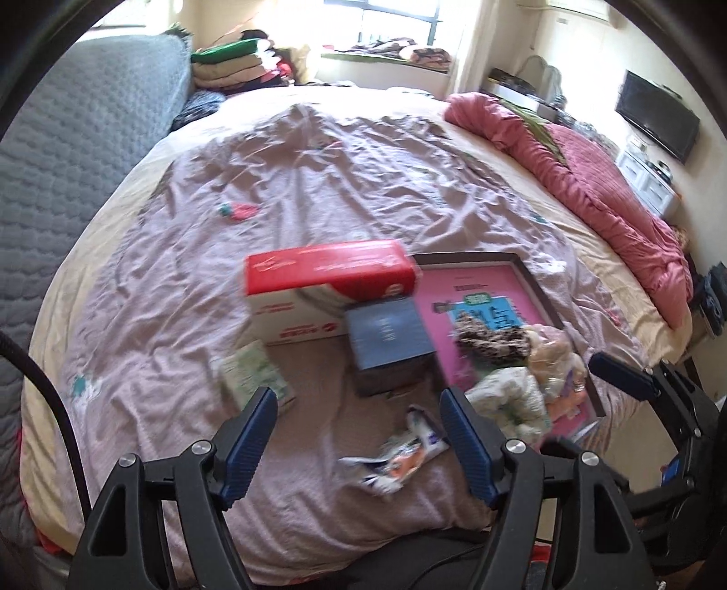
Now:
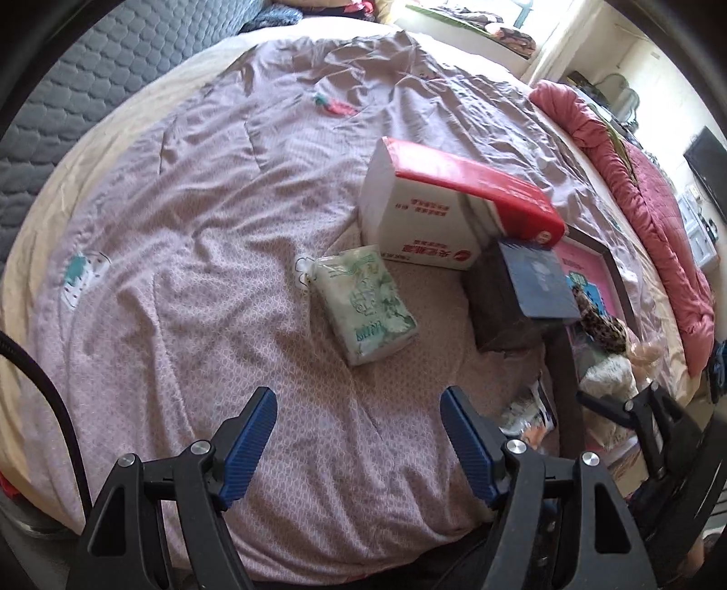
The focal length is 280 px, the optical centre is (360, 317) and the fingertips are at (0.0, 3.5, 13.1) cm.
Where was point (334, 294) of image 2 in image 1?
[229, 383]
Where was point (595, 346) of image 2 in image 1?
[485, 365]
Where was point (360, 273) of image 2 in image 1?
[243, 366]
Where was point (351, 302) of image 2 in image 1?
[240, 386]
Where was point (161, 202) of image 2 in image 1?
[125, 332]
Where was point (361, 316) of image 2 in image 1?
[247, 394]
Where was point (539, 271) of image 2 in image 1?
[387, 323]
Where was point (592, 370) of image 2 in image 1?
[469, 391]
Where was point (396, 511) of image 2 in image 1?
[296, 523]
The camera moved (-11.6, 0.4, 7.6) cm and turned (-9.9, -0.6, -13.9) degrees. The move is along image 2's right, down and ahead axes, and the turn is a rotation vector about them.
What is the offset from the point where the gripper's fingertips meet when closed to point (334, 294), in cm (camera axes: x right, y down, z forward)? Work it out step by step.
In image 1: (229, 383)
Lens distortion: too large to triangulate
Depth by eye ≈ 18.2 cm
Right of the camera = (x − centre x) × depth ÷ focal length = (334 − 360) × 18.2 ÷ 280 = -1.7 cm
Down from the camera = (y − centre y) × depth ÷ focal length = (294 − 317) × 18.2 ÷ 280 = -1.5 cm
From the fingertips = (right, down, depth) − fingertips = (-1.7, -1.5, 18.2) − (0.0, 3.5, 13.1) = (-1.7, -5.0, 5.1) cm
Between the fingers? no
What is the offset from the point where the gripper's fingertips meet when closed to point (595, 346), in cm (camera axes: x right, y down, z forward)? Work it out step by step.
In image 1: (485, 365)
Lens distortion: too large to triangulate
Depth by eye ≈ 20.8 cm
Right of the camera ≈ 23.9 cm
Down from the camera ≈ 3.0 cm
From the fingertips = (right, down, depth) − fingertips = (23.9, 3.0, 20.8) − (0.0, 3.5, 13.1) = (23.9, -0.5, 7.7) cm
Between the fingers? no
